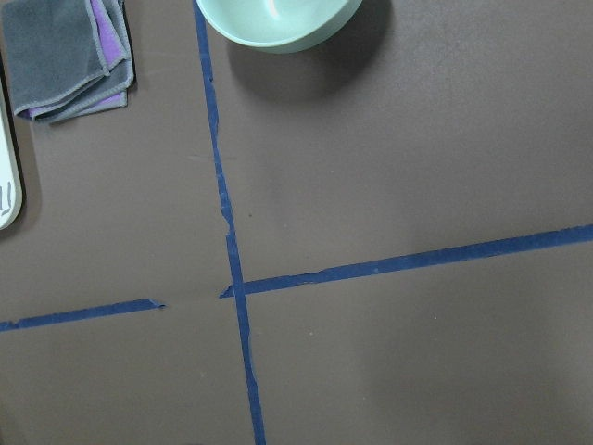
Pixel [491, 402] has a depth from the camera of 0.283 m.
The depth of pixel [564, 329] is 0.269 m.
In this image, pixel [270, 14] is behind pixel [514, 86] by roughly 0.056 m.
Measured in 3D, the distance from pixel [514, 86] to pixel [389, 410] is 0.238 m.
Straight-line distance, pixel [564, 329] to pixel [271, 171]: 0.230 m.
